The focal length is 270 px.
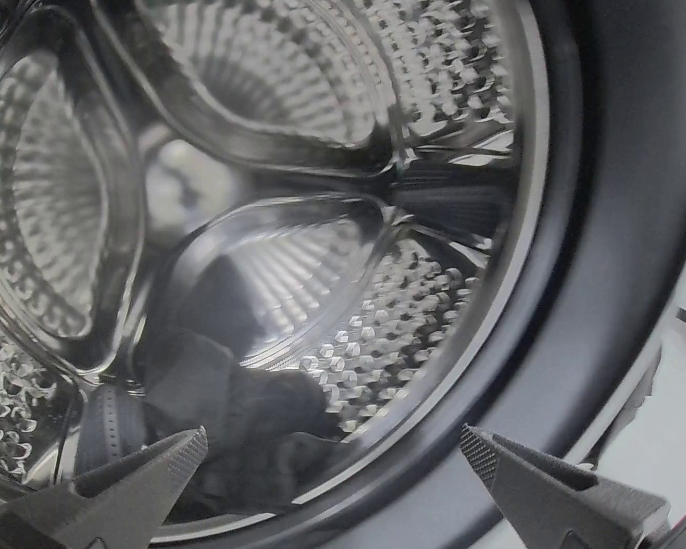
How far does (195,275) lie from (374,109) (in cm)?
28.2

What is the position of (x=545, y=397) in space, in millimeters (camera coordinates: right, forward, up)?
(98, 104, -57)

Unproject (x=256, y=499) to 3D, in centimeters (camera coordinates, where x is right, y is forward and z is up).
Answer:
(-5.0, 12.3, -13.1)

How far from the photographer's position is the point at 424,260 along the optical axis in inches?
12.36

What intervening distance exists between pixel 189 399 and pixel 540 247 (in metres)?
0.27

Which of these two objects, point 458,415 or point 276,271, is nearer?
point 458,415

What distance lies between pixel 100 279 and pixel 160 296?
64 mm

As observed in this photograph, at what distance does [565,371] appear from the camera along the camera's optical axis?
0.329ft

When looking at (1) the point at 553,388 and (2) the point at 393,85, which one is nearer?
(1) the point at 553,388

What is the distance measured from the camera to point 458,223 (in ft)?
0.82

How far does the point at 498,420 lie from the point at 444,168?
9.06 inches

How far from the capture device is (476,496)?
0.10 meters

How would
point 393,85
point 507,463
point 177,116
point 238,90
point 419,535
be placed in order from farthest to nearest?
point 393,85 > point 238,90 > point 177,116 > point 419,535 > point 507,463

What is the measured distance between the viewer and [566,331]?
10.3cm

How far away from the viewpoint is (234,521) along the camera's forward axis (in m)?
0.11

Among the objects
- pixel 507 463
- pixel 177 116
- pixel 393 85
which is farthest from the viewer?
pixel 393 85

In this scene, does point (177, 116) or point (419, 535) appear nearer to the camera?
point (419, 535)

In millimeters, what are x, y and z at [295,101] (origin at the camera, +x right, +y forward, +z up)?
(-48, 255, 181)

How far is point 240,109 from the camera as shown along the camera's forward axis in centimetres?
21.7

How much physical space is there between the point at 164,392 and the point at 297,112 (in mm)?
298

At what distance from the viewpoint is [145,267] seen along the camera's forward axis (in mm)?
223

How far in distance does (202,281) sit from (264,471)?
0.20 metres

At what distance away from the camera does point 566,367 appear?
0.328ft
